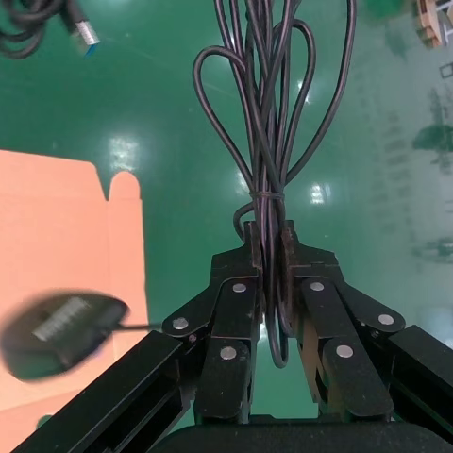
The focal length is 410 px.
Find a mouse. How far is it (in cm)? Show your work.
Location: (58, 331)
Edges: (3, 357), (123, 301)
Size in the image = √((123 - 3)² + (357 - 301)²) = 132 px
Real size ≈ 14.5 cm
Depth = focal length × real size / size in the image = 410 × 14.5 / 132 = 45.0 cm
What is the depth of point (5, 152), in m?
0.439
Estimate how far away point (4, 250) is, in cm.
42.5
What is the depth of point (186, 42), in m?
0.783
